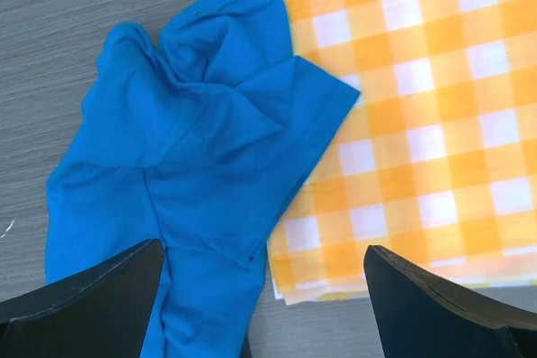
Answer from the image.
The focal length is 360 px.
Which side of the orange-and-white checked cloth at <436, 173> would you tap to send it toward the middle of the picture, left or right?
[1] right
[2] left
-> [1]
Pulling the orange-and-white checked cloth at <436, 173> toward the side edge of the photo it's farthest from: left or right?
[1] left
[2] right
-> [1]
